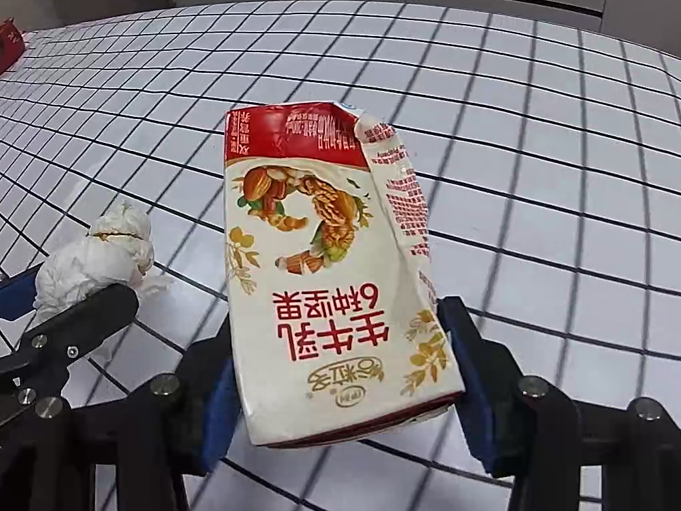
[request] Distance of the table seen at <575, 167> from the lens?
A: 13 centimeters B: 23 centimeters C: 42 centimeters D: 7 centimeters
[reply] B
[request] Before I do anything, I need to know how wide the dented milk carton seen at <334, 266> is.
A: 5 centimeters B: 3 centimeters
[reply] A
